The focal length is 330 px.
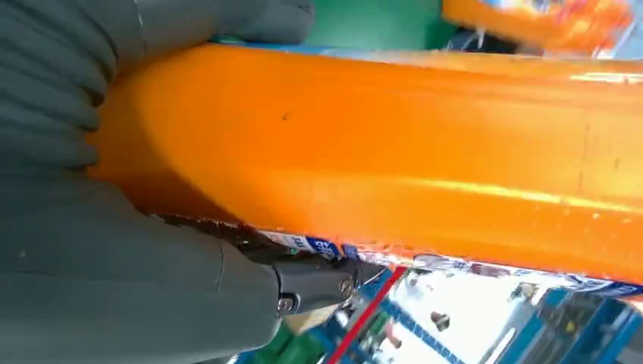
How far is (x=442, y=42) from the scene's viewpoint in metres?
0.731

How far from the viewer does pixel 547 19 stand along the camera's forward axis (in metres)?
0.517

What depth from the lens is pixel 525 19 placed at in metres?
0.532
